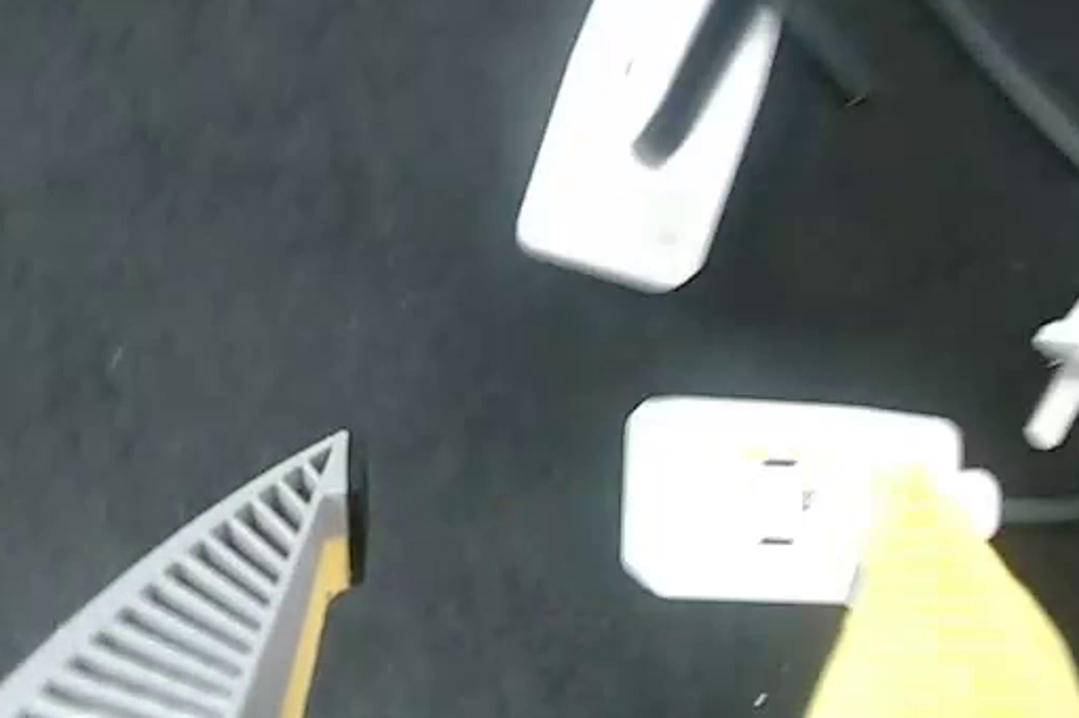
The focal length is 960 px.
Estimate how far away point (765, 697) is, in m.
0.168
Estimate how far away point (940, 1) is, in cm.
16.8
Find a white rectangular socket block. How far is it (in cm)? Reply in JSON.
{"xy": [727, 495], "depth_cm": 15.0}
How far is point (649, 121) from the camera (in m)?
0.152
